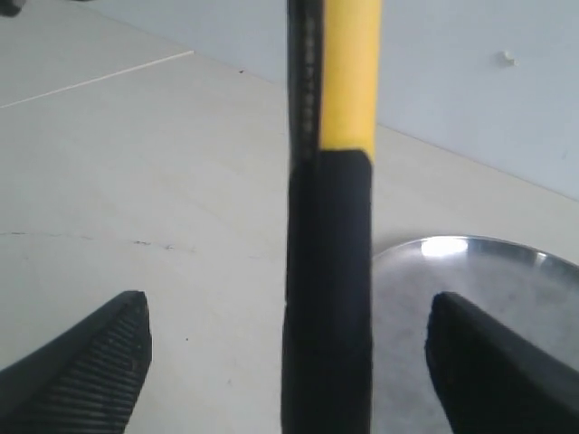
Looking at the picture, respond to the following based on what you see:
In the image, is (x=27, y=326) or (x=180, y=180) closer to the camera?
(x=27, y=326)

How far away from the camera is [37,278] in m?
0.36

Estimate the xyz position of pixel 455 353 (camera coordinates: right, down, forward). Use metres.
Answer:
(0.039, 0.036, 0.104)

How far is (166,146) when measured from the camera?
54.0 centimetres

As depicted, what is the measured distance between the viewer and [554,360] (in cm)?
8.5

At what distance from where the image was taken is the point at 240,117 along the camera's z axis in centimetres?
60.6

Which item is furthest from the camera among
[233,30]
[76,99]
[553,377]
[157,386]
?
[233,30]

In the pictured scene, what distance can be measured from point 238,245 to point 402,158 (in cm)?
24.5

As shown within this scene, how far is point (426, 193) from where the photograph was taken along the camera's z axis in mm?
486

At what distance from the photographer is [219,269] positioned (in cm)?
38.2

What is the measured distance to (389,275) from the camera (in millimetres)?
373

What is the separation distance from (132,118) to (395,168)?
0.34 meters

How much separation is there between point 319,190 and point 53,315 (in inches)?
12.68

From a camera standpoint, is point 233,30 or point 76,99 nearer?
point 76,99

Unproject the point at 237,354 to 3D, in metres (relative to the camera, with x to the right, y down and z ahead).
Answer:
(-0.036, 0.111, 0.318)

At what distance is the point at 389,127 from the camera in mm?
600

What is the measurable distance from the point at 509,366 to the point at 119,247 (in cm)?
36.8

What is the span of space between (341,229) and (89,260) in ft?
1.15

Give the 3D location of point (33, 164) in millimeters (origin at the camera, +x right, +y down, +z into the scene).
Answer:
(-279, -38, 495)

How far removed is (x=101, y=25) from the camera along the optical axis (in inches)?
34.96

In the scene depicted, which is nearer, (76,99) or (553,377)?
(553,377)

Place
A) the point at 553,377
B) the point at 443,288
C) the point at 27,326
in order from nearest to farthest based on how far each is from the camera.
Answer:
the point at 553,377 → the point at 27,326 → the point at 443,288

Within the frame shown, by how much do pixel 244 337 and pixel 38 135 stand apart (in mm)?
390
